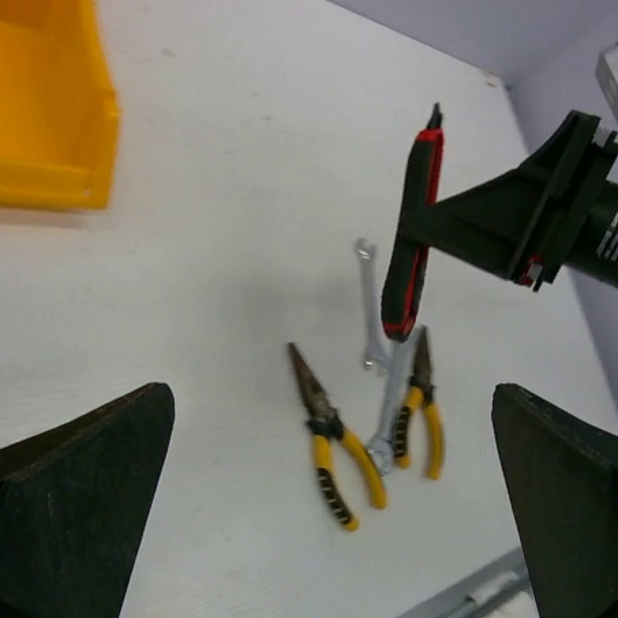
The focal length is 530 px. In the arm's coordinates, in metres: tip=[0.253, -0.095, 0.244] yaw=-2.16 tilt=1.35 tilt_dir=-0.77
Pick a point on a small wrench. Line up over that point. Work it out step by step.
Small wrench: pixel (377, 355)
Where the gripper would land: (86, 484)
Error right in the image ≈ 0.239 m
Error up in the image ≈ 0.142 m
Image right, in the arm's axes = (cos(yaw), sin(yaw)) = (cos(-2.16), sin(-2.16)) = (-0.556, -0.831)
Image up, in the arm's axes = (-sin(yaw), cos(yaw)) = (0.831, -0.556)
Move = error right × image right + error up × image up = 0.239 × (-0.556, -0.831) + 0.142 × (0.831, -0.556) = (-0.015, -0.278) m
New position = tip + move = (0.253, -0.095) + (-0.015, -0.278) = (0.238, -0.373) m
Distance to move = √((-0.015)² + (-0.278)²) = 0.278 m
Already lined up (within 0.02 m)? 0.278 ≥ 0.02, so no
